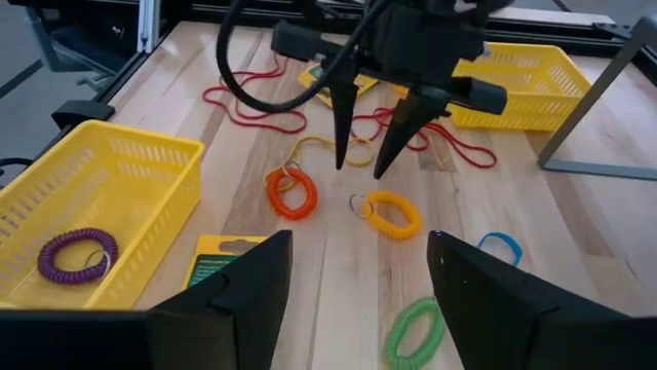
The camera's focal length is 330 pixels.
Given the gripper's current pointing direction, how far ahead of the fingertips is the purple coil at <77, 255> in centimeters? 12.7 cm.
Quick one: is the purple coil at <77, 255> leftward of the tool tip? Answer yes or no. Yes.
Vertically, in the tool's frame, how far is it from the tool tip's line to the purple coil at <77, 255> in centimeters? 8.6 cm down.
